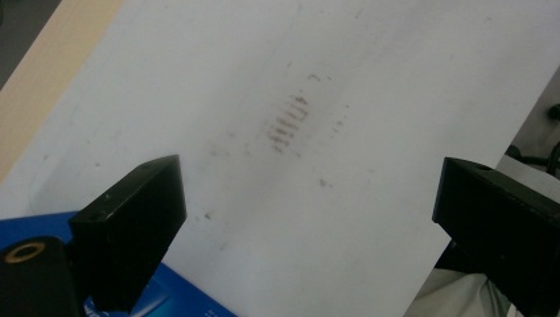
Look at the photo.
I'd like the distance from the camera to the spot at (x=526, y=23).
34.3 cm or so.

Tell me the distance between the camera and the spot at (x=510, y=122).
The depth is 33.6 cm.

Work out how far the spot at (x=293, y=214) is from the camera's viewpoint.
Close to 33.9 cm.

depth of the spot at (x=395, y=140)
I'd say 34.0 cm.

